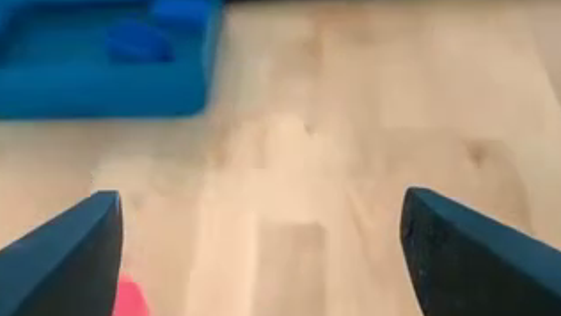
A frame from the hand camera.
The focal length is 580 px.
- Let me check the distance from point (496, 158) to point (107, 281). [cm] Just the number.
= 41.4
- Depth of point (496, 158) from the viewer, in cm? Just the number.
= 46.1
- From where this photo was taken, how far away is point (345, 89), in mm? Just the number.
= 521
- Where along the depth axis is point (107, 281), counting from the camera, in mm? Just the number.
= 95
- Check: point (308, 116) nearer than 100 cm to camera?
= yes
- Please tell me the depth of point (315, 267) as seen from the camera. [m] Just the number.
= 0.408
